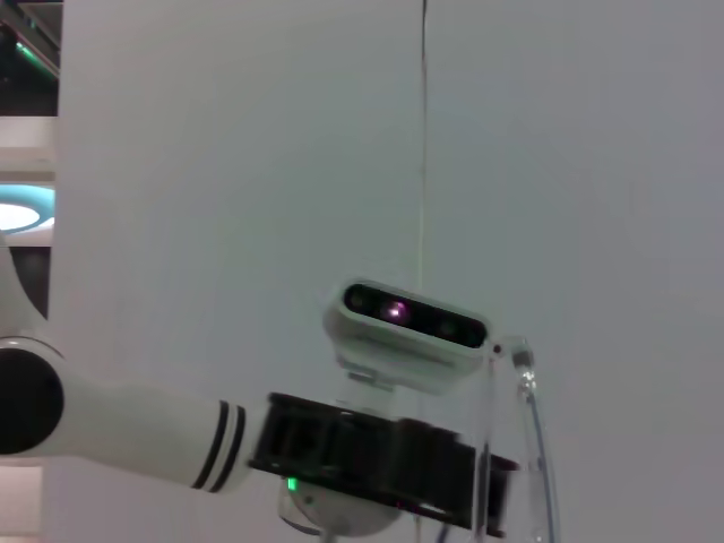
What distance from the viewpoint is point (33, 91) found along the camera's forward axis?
12.897 feet

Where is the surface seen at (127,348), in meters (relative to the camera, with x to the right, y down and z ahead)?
(-0.251, 0.079, 0.713)

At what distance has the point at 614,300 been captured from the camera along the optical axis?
0.703 meters

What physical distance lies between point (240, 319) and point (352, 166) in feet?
0.652

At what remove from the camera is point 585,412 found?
2.278ft

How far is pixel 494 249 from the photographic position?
71.0 cm

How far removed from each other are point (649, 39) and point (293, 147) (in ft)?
1.273

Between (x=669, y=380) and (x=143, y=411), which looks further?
(x=669, y=380)

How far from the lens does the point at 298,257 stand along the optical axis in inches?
28.21

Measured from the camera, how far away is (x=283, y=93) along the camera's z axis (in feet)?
2.399

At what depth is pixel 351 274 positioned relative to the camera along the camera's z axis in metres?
0.713

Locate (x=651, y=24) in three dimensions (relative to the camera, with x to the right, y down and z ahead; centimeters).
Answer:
(29.3, -25.9, 72.0)

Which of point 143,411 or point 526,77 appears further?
point 526,77

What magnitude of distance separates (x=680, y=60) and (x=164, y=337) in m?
0.607

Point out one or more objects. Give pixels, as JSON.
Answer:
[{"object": "glasses", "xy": [523, 379]}]

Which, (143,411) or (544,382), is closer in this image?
(143,411)

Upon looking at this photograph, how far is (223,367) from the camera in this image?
709mm

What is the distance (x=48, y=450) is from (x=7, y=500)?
1566mm
